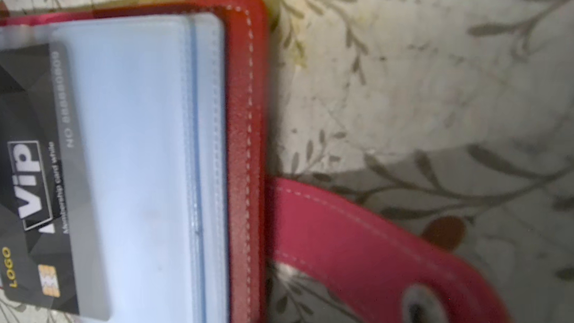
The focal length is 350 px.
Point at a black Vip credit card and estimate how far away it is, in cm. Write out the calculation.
Pixel: (8, 94)
Opposite edges: (2, 51), (38, 305)
Size in pixels = √((38 - 2)² + (305 - 51)²) = 257 px
Actual size ≈ 8.1 cm
Depth = focal length · actual size / size in pixels = 350 · 8.1 / 257 = 11.0 cm
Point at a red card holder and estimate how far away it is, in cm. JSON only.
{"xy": [238, 9], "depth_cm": 8.3}
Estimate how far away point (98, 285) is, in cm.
11.2
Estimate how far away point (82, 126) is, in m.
0.10
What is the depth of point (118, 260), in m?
0.11
